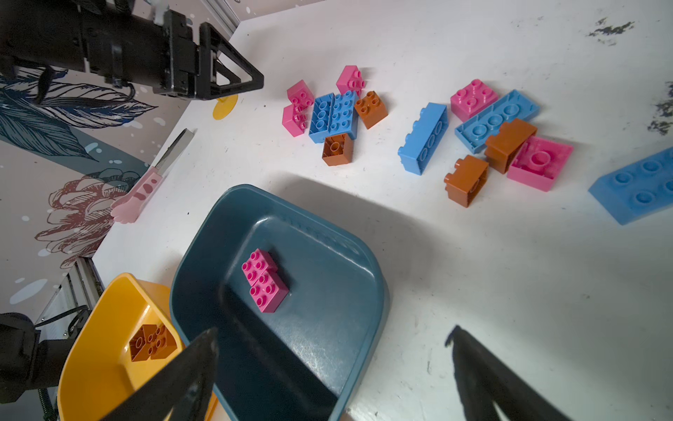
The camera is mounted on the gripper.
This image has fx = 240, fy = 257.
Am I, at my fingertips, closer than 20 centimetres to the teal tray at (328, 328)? yes
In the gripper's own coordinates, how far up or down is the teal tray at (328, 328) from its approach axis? down by 12.6 centimetres
